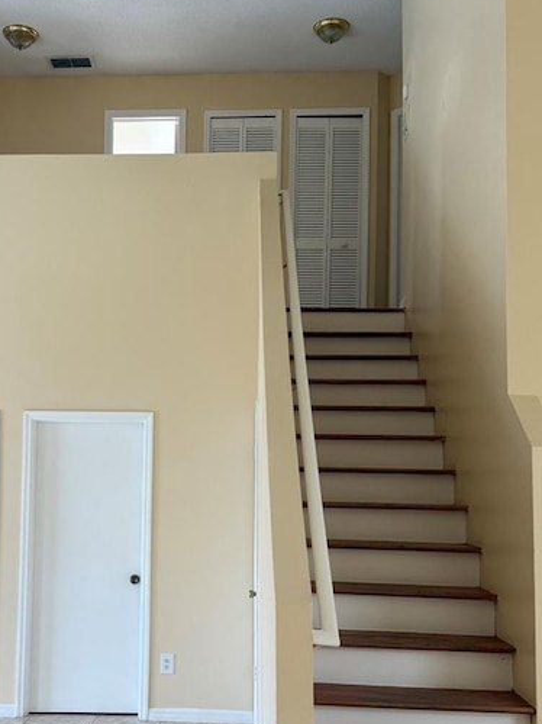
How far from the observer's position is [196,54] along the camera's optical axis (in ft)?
23.3

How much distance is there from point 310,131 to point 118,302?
294 cm

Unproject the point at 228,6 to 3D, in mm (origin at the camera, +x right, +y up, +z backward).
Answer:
(-327, 2578, -6336)

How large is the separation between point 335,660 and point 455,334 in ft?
6.11

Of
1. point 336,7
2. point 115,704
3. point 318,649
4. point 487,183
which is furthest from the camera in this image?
point 336,7

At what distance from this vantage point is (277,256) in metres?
4.65

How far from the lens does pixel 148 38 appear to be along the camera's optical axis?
6.81m

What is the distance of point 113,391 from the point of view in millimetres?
5232

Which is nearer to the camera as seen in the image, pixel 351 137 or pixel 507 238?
pixel 507 238

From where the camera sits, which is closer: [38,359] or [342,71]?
[38,359]

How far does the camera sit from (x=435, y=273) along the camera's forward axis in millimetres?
4952

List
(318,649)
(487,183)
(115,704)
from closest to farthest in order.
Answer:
(318,649) < (487,183) < (115,704)

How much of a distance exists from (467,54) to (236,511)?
281 centimetres

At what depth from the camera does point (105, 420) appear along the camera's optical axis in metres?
5.21

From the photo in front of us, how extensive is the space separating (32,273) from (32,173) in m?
0.64

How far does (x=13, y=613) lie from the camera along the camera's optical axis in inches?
196

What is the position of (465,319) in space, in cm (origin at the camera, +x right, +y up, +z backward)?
(97, 20, -431)

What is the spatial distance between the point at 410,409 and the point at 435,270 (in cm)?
82

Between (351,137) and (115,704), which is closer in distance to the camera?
(115,704)

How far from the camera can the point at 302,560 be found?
268 centimetres

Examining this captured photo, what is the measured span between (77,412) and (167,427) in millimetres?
581

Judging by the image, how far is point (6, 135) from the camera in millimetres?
7329

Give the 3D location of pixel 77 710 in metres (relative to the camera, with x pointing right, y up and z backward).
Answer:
(-1.21, -2.19, -5.00)
